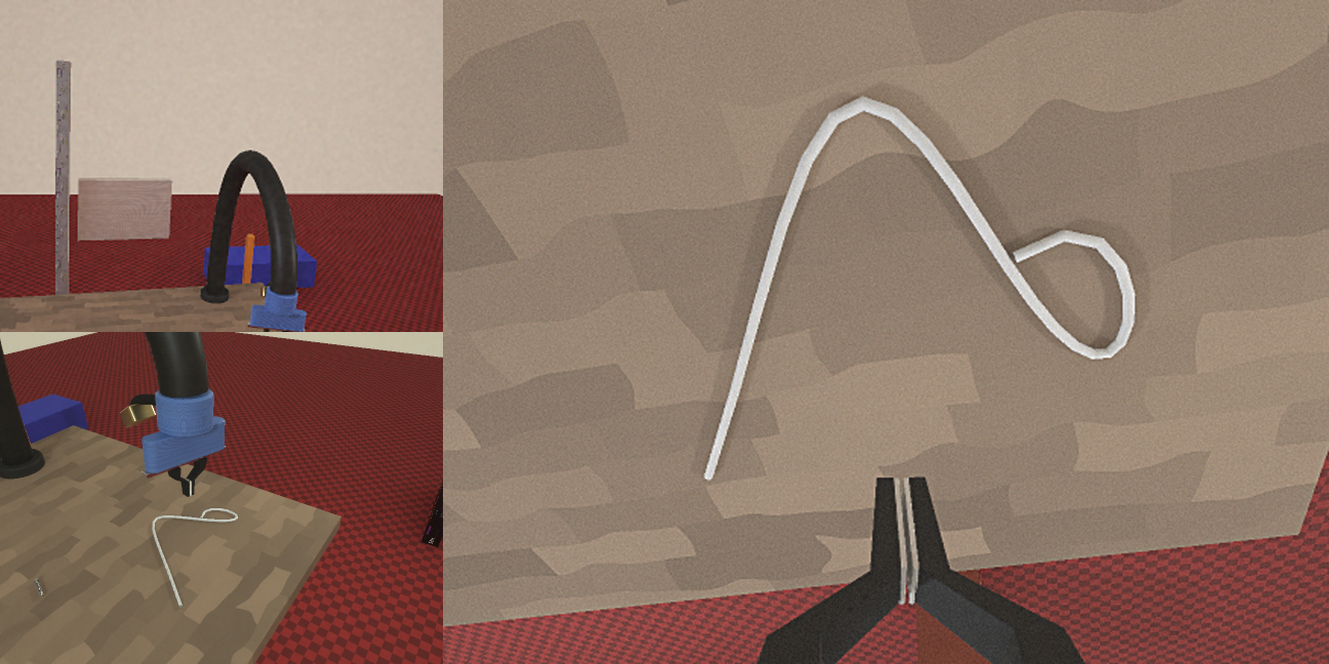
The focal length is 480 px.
| camera depth of the spot at pixel [1172, 276] | 173mm |
| depth at the spot at pixel [562, 135] | 149mm |
| line length the spot at pixel [482, 317] to the spot at pixel [836, 589] | 1693mm |
| the spot at pixel [1094, 449] camera depth | 219mm |
